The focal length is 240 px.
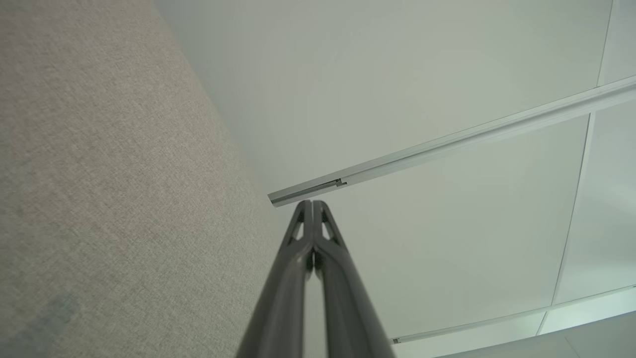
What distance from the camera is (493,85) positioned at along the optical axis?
0.630m

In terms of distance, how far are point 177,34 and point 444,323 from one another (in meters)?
1.556

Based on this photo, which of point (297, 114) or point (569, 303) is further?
point (569, 303)

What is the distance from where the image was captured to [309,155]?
729 millimetres

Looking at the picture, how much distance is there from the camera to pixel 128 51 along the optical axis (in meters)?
0.234

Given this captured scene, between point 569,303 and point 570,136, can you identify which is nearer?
point 570,136

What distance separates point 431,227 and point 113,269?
3.023 ft

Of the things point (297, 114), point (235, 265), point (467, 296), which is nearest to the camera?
point (235, 265)

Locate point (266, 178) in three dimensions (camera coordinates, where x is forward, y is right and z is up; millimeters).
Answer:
(768, -164, 35)

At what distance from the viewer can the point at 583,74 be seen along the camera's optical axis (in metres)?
0.612

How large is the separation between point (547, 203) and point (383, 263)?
624 mm

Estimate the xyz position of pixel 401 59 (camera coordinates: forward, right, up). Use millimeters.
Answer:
(598, 207, 323)

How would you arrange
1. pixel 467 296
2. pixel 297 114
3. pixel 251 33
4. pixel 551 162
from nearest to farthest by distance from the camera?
pixel 251 33, pixel 297 114, pixel 551 162, pixel 467 296

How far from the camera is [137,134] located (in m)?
0.209

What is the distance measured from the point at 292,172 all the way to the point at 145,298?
60.6 centimetres

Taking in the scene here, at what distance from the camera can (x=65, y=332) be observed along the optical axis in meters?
0.123

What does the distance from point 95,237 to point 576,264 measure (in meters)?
1.579

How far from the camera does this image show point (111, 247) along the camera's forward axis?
15.9 centimetres

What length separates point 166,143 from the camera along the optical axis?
242 millimetres

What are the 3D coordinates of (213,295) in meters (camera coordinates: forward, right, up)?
(0.232, -0.101, -0.102)

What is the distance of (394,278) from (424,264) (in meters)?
0.140

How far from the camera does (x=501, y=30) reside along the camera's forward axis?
56.1 centimetres

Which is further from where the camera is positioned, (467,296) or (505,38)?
(467,296)
